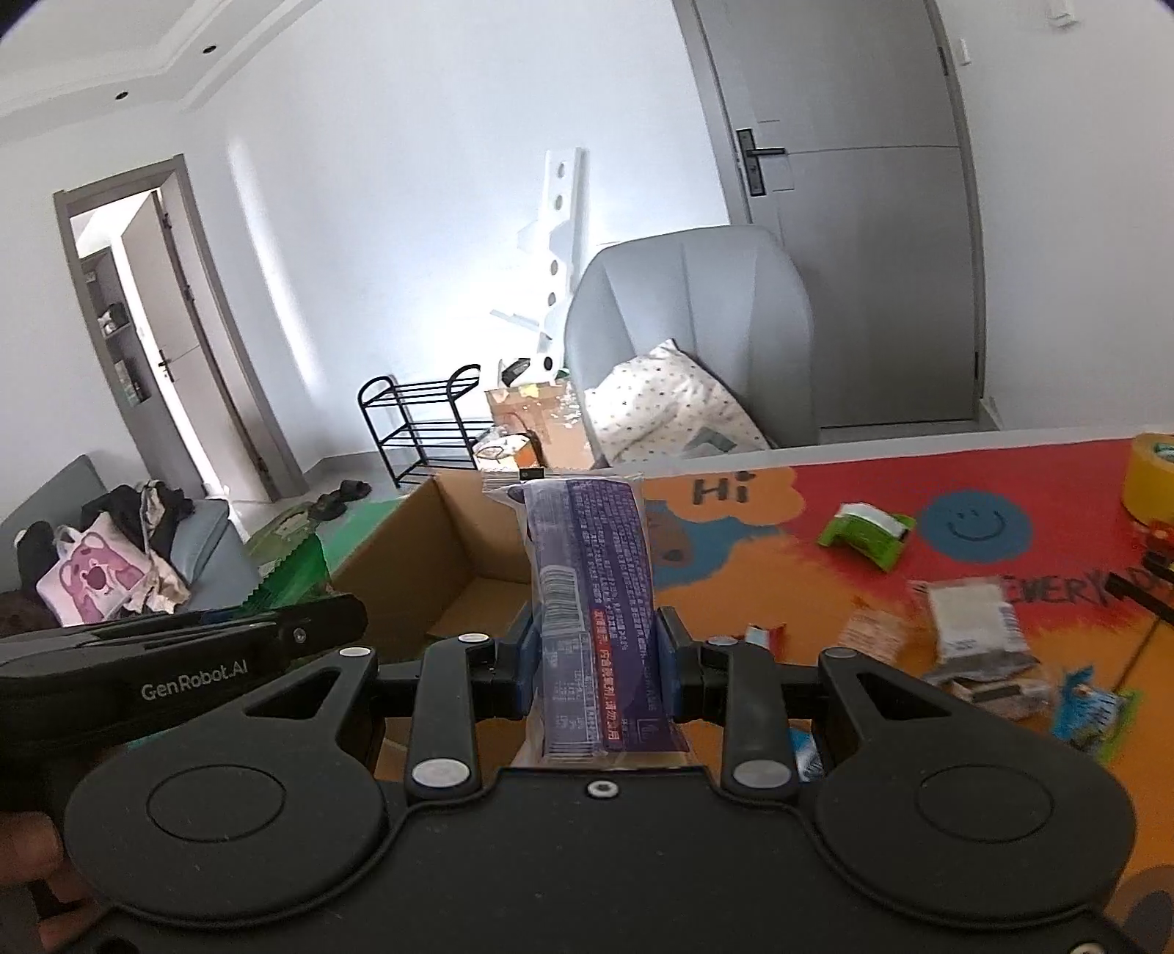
Input: If the green pack is towed to the right on screen, is it being pulled toward the long purple snack packet at pixel (594, 587)?
Output: No
Input: If the left and right halves of the photo were swapped, would the green pack end up in the left half?
Output: Yes
